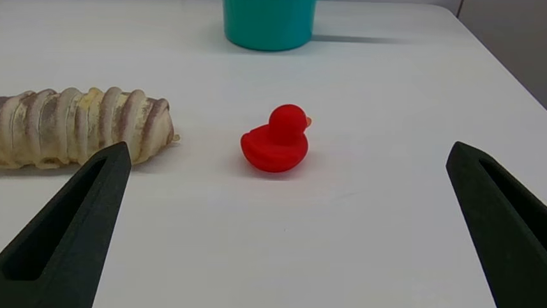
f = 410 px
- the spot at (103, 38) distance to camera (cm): 52.0
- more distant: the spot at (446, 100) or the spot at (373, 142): spot at (446, 100)
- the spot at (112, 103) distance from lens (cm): 31.4
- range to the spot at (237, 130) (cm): 37.4
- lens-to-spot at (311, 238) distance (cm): 28.4
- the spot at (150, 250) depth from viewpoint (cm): 27.0
